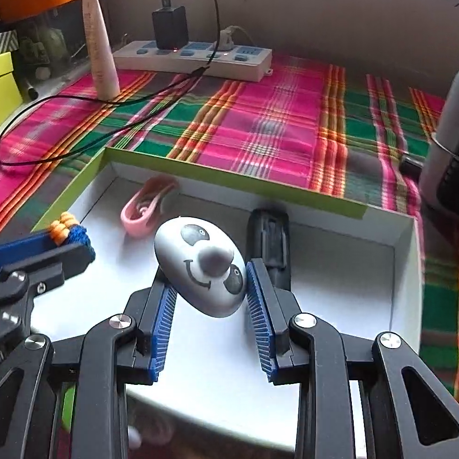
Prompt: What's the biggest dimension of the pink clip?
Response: 5.2 cm

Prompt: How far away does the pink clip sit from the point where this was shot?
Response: 19.7 cm

